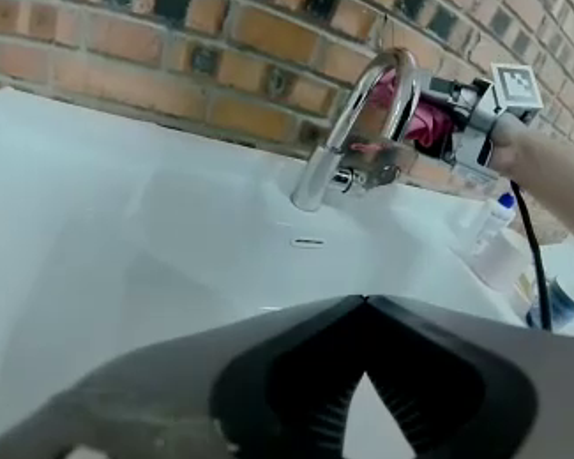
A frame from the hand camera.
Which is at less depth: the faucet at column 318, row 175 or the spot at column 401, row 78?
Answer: The spot at column 401, row 78
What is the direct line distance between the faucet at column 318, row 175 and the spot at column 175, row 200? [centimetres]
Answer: 19.4 centimetres
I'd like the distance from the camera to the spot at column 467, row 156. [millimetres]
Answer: 261 millimetres
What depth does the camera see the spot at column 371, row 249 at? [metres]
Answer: 0.414 metres
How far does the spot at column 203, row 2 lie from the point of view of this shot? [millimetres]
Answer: 254 millimetres
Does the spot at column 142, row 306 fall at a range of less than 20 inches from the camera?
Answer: Yes
